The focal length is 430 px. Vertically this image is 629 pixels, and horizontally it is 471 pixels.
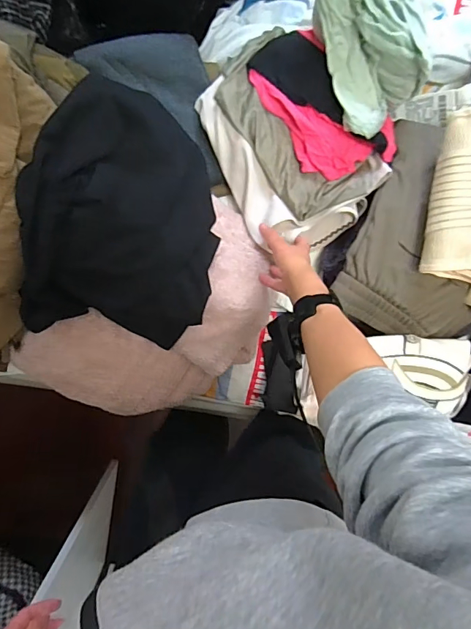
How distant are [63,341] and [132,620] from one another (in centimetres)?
55.1

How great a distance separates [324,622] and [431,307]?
1.974ft

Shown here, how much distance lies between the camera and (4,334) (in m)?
0.694

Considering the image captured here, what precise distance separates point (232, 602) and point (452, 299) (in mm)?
629

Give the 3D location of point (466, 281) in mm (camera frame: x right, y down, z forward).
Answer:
(362, -53, 690)

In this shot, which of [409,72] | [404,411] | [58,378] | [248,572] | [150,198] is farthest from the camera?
[58,378]

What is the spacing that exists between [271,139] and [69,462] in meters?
1.349

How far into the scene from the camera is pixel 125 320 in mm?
686

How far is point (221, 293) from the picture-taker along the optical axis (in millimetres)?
683

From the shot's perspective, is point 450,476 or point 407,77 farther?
point 407,77

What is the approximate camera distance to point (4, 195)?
0.554 m

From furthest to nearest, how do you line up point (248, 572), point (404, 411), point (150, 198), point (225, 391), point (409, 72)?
point (225, 391), point (409, 72), point (150, 198), point (404, 411), point (248, 572)

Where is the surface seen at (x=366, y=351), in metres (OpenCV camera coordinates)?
(0.130, 0.036, 0.437)

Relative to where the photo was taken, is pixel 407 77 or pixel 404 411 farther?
pixel 407 77

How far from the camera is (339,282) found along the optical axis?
2.310 feet

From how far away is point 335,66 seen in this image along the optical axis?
683 millimetres

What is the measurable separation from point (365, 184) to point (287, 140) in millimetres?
149

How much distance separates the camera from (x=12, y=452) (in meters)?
1.535

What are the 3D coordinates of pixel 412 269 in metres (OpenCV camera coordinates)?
(0.277, -0.072, 0.685)

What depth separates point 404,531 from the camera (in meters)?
0.237

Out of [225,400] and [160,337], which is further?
[225,400]

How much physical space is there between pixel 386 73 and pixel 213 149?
303mm

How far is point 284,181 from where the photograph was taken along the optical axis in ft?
2.401
